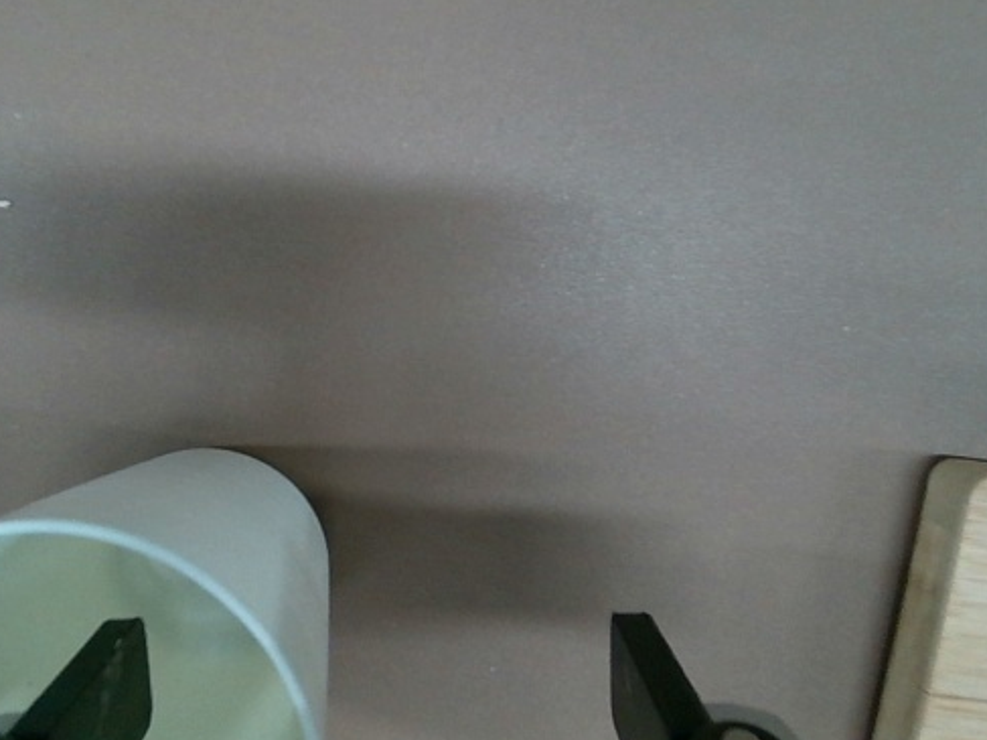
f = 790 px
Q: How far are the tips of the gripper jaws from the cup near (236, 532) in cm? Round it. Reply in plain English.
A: 5 cm from the fingertips.
